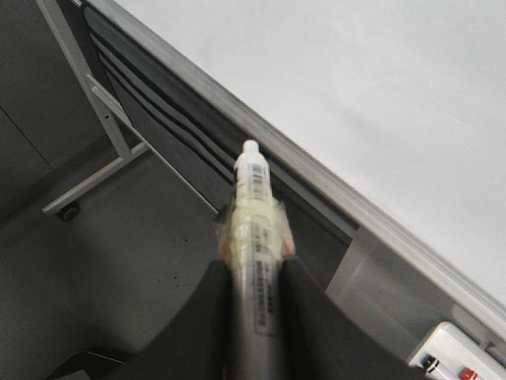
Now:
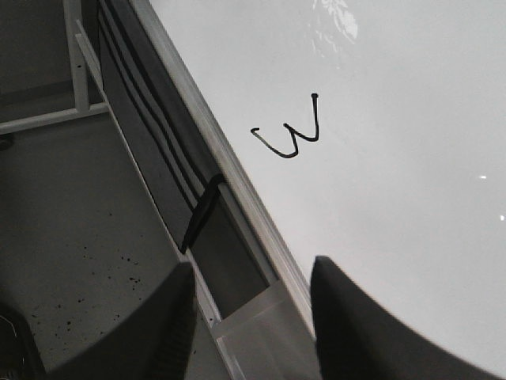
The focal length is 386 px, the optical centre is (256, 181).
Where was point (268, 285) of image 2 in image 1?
[350, 240]
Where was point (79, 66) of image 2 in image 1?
[107, 117]
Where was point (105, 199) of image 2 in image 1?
[176, 228]
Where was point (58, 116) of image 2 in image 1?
[109, 170]
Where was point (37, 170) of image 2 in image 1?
[109, 224]
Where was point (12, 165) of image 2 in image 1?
[87, 228]
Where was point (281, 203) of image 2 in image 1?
[326, 145]
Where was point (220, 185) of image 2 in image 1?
hidden
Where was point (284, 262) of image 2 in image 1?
[352, 202]
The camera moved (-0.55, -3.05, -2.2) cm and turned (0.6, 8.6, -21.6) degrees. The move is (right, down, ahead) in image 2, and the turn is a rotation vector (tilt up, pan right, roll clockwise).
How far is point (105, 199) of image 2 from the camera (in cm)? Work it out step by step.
Match in image 1: (176, 228)
Lens distortion: small
With the camera's turn undone = (176, 228) rotated by (-0.6, -8.6, 21.6) degrees = (101, 189)
Disparity in y = 189 − 199 = -10 px
Pixels from centre = 189 − 181 = 8 px
Depth = (focal length × move down − pixels from centre × move ahead) ÷ disparity = (386 × (-3.05) − 8 × (-2.2)) ÷ (-10) = (-1177.3 − (-17.6)) ÷ (-10) = -1159.7 ÷ (-10) = 116.0 cm
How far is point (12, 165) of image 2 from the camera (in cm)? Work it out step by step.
Match in image 1: (87, 228)
Lens distortion: small
With the camera's turn undone = (87, 228) rotated by (-0.6, -8.6, 21.6) degrees = (7, 154)
Disparity in y = 154 − 165 = -11 px
Pixels from centre = 154 − 181 = -27 px
Depth = (focal length × move down − pixels from centre × move ahead) ÷ disparity = (386 × (-3.05) − (-27) × (-2.2)) ÷ (-11) = (-1177.3 − 59.4) ÷ (-11) = -1236.7 ÷ (-11) = 112.4 cm
